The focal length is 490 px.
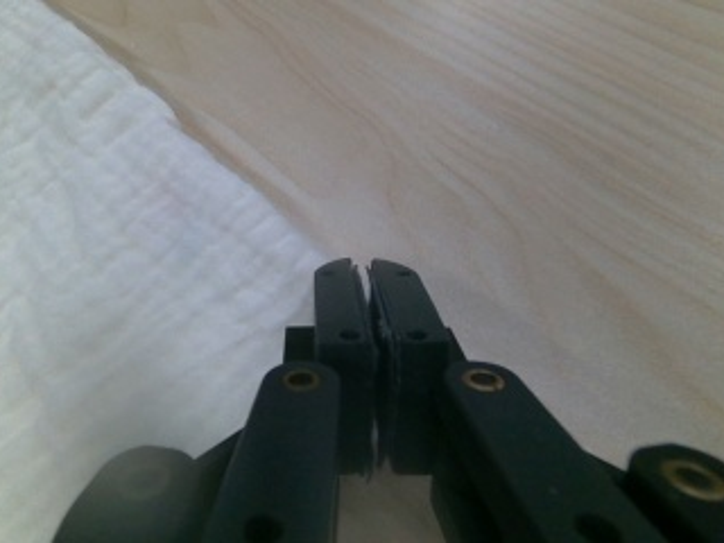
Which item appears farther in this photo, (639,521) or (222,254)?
(222,254)

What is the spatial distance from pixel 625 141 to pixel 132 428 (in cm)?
13.7

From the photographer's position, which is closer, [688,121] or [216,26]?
[688,121]

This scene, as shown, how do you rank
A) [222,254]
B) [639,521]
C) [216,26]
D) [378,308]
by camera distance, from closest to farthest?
[639,521], [378,308], [222,254], [216,26]

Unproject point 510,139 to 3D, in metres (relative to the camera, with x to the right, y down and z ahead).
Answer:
(0.040, -0.036, 0.138)

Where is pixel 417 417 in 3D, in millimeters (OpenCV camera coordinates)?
(8, 22, 75)

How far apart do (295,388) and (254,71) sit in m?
0.125

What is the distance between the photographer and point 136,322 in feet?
0.361

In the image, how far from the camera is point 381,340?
82 mm

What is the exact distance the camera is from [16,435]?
0.108m

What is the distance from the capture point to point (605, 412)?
4.11 inches

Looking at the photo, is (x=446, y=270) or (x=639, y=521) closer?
(x=639, y=521)

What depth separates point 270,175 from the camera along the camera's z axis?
138mm

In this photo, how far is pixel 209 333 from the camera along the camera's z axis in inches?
3.88

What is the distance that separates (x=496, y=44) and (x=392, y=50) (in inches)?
1.25

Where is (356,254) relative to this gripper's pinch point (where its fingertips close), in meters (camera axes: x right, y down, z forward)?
(0.000, -0.011, 0.011)

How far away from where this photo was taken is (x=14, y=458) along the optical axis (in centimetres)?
10.6

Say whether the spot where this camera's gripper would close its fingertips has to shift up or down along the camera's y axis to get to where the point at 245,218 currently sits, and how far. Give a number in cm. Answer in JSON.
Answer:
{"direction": "up", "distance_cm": 2.0}

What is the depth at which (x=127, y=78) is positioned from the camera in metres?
0.161

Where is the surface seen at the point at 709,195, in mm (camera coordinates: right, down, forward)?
(84, -18, 126)

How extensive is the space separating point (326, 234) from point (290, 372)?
0.204 feet

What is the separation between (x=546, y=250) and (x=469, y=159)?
0.106ft

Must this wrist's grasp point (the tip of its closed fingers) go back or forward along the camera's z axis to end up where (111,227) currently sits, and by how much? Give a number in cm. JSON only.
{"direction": "forward", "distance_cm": 2.1}

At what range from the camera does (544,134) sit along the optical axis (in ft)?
0.453

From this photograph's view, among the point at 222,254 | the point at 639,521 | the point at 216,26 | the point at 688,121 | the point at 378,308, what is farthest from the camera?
the point at 216,26

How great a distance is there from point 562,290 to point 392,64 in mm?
87

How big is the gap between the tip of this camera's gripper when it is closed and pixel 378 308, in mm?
28
